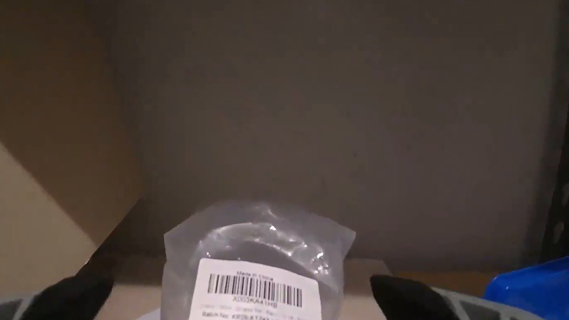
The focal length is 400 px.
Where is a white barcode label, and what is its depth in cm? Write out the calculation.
Pixel: (239, 296)
Opposite edges: (194, 292), (320, 311)
Size in pixels = √((320 - 194)² + (311 - 292)²) = 127 px
Real size ≈ 4.9 cm
Distance = focal length · real size / size in pixels = 400 · 4.9 / 127 = 15.4 cm
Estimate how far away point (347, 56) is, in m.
0.331
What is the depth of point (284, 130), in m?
0.351
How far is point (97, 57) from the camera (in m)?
0.299
